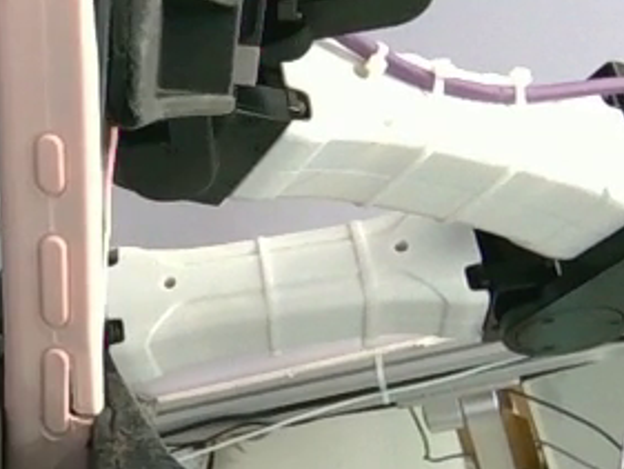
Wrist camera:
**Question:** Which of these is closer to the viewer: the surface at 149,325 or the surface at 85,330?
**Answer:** the surface at 85,330

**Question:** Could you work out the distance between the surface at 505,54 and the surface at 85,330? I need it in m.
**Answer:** 0.682 metres

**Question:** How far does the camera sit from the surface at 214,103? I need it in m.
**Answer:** 0.204 metres

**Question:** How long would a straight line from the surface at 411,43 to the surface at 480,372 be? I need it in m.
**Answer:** 0.280 metres

